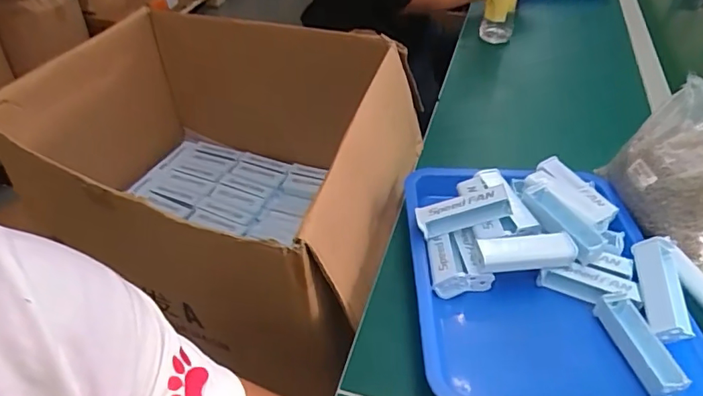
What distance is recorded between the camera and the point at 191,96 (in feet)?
3.148

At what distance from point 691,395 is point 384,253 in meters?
0.327

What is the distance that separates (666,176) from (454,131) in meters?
0.379

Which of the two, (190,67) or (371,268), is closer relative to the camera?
(371,268)

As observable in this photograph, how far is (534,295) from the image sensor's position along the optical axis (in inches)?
22.31

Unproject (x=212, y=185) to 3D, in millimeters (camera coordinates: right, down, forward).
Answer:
(-246, -22, 921)

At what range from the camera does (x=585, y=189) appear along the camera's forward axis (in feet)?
2.050

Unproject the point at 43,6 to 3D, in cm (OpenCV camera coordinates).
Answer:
(-110.5, -68.8, 186.5)

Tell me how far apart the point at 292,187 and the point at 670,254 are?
577mm

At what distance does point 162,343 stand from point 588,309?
0.442 m

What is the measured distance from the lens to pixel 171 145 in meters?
0.994

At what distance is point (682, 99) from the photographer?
614mm

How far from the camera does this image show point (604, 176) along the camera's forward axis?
0.681 metres

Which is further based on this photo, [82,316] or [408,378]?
[408,378]

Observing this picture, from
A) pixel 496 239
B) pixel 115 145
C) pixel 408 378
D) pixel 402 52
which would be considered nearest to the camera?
pixel 408 378

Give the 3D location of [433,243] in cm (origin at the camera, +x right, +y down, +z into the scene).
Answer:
(9.1, 5.1, 58.0)

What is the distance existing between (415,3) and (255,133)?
52.7 cm

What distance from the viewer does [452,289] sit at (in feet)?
1.789

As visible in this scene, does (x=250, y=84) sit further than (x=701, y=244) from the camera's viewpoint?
Yes

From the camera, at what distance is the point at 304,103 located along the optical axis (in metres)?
0.878

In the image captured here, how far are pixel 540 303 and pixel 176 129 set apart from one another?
2.411 feet

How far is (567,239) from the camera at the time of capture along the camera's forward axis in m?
0.546

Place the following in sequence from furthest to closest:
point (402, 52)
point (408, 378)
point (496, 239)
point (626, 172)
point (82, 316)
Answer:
1. point (402, 52)
2. point (626, 172)
3. point (496, 239)
4. point (408, 378)
5. point (82, 316)
